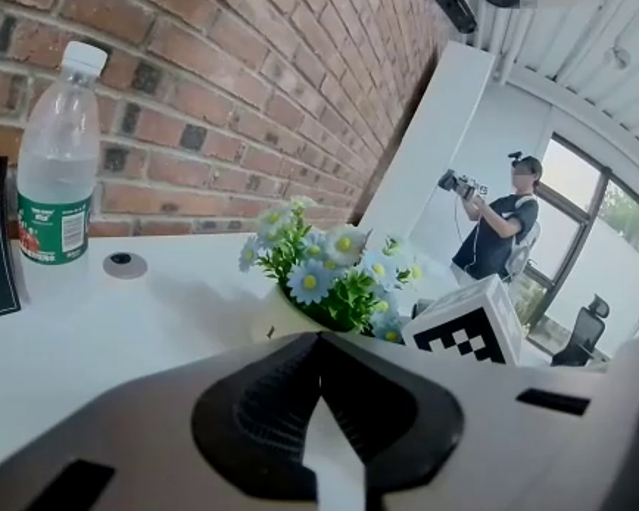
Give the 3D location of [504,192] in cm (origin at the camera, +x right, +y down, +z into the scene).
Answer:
(169.3, -51.7, 164.1)

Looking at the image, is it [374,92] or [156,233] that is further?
[374,92]

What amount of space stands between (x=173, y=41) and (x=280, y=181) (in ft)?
1.28

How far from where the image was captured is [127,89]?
17.5cm

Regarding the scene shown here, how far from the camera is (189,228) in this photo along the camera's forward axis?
1.292 ft

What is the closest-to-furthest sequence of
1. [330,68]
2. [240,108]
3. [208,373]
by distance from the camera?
[208,373] < [240,108] < [330,68]

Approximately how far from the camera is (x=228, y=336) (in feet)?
0.82

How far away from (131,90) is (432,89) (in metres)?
1.21

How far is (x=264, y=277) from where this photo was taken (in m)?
0.39

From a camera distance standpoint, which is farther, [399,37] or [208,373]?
[399,37]

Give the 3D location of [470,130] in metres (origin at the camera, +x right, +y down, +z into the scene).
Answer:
(1.425, -1.113, 1.634)

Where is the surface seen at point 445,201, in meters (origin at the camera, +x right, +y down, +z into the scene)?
(1.153, -0.468, 1.834)

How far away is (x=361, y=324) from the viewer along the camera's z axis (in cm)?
20.5

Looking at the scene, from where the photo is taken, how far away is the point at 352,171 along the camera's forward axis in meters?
0.87

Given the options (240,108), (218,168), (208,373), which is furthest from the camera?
(218,168)

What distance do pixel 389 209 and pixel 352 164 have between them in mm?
336

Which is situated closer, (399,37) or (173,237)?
(173,237)

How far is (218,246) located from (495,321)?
416 mm

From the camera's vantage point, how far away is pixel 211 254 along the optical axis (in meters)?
0.37

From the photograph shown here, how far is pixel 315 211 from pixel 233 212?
1.268 feet

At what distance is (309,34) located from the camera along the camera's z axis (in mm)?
318

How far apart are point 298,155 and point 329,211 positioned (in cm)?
38.6

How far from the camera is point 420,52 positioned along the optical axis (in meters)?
0.72
